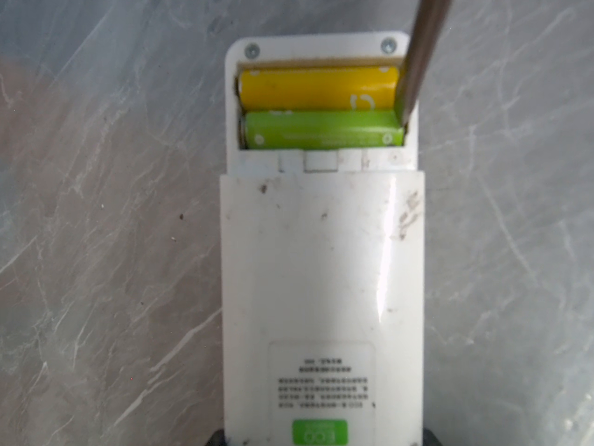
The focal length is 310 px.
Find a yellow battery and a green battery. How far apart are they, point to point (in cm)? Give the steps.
Yellow battery: pixel (342, 88), depth: about 8.2 cm
Green battery: pixel (271, 129), depth: about 8.4 cm
Difference across the image: about 2.1 cm
Depth difference = 8.4 - 8.2 = 0.2 cm
Straight-line distance = sqrt(difference across the image^2 + depth difference^2) = sqrt(2.1^2 + 0.2^2) = 2.1 cm
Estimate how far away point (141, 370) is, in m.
0.150
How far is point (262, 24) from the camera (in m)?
0.118
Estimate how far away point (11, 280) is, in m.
0.198
